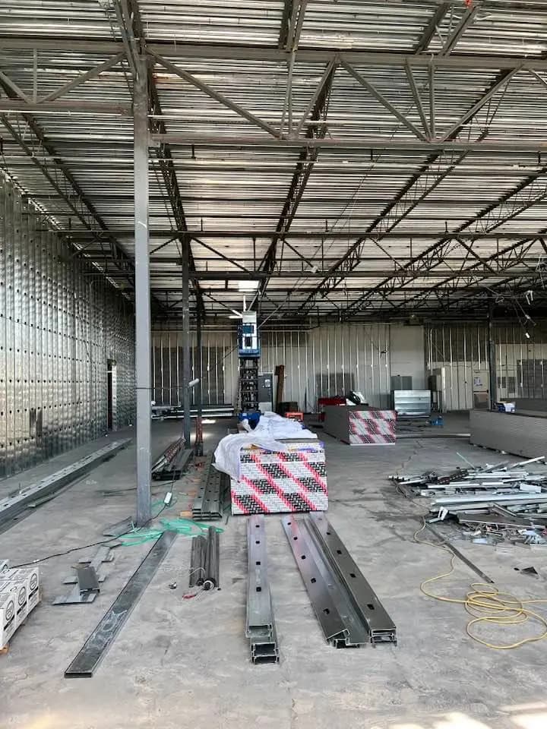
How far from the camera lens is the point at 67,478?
10.6m

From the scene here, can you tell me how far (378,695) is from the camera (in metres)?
3.20

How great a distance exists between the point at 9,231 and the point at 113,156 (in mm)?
3269

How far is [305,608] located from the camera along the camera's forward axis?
177 inches

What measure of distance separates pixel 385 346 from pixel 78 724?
32.6 m

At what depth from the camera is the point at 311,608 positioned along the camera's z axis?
449cm

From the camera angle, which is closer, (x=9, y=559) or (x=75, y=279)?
(x=9, y=559)

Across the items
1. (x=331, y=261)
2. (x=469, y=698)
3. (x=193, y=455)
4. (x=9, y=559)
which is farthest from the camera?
(x=331, y=261)

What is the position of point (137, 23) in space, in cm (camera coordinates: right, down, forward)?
(-194, -489, 693)

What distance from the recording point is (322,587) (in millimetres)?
4828

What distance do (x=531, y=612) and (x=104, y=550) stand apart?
15.6 feet

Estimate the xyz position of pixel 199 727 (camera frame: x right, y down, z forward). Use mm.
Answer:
(-446, 2186, 2910)

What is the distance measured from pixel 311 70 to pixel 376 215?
7.17m

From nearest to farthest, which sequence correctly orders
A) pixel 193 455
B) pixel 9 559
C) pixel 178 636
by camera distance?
1. pixel 178 636
2. pixel 9 559
3. pixel 193 455

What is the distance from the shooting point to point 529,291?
713 inches

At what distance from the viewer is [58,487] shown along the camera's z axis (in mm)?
10023

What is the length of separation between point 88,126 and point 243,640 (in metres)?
9.73

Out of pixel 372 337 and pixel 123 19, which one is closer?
pixel 123 19

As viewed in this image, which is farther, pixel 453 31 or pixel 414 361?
pixel 414 361

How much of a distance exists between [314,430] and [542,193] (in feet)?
42.7

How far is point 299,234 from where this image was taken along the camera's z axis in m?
15.6

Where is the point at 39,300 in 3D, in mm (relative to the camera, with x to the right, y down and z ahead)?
(-6492, -1784, 13422)

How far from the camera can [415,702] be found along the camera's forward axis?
3.12 meters
